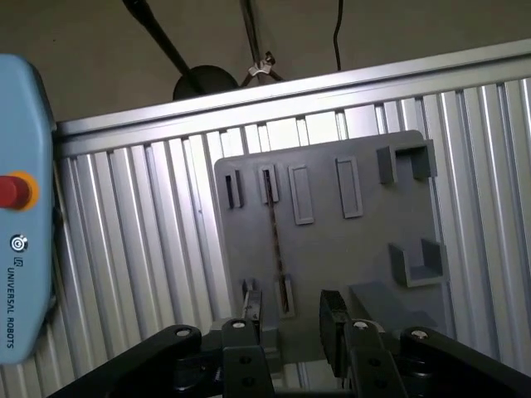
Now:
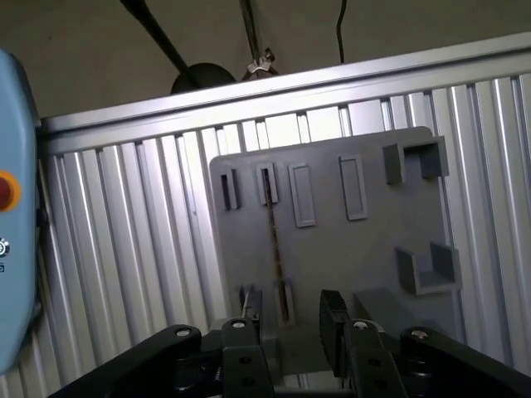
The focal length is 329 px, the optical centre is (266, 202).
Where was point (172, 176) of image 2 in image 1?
[179, 176]
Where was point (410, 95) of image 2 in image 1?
[402, 101]
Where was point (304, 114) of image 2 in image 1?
[303, 119]
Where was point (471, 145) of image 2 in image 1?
[460, 148]
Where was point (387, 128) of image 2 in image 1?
[381, 131]
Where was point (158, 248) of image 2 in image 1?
[165, 244]
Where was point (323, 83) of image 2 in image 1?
[320, 89]
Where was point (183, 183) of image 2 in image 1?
[189, 183]
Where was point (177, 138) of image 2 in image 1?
[183, 141]
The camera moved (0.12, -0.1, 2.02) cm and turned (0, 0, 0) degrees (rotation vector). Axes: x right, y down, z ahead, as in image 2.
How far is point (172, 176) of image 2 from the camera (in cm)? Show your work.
Same point in image 1: (179, 176)
Lens distortion: small
Without the rotation = (179, 176) rotated by (0, 0, 0) degrees = (179, 176)
Disparity in x = 179 - 172 = 7 px, too small to triangulate
Depth by eye: about 31.6 cm
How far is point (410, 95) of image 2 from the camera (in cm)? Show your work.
Same point in image 1: (402, 101)
Lens distortion: small
Without the rotation = (402, 101) rotated by (0, 0, 0) degrees = (402, 101)
Disparity in x = 402 - 410 = -8 px, too small to triangulate
Depth by eye: about 30.4 cm
